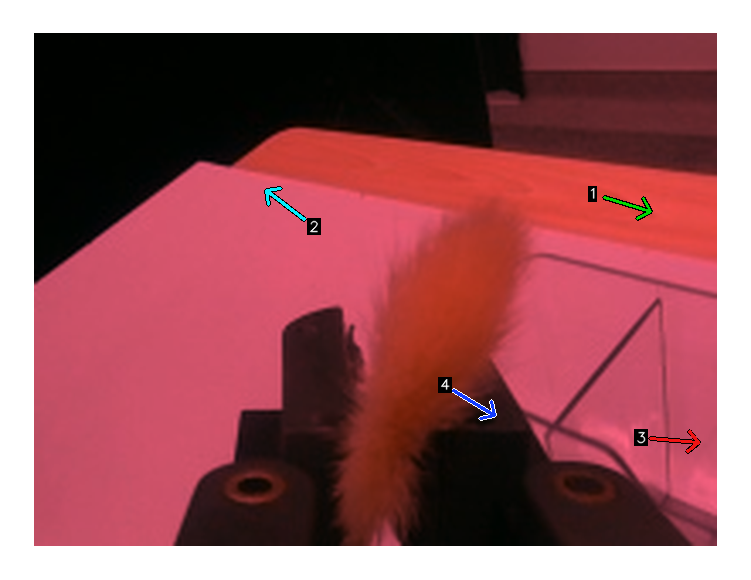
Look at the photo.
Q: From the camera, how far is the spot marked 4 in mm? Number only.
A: 81
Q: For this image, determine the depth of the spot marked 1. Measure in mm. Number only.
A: 454
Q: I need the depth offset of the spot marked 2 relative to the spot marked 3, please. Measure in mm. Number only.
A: 308
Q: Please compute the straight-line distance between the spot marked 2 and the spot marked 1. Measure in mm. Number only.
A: 268
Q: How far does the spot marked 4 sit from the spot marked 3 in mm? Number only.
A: 201
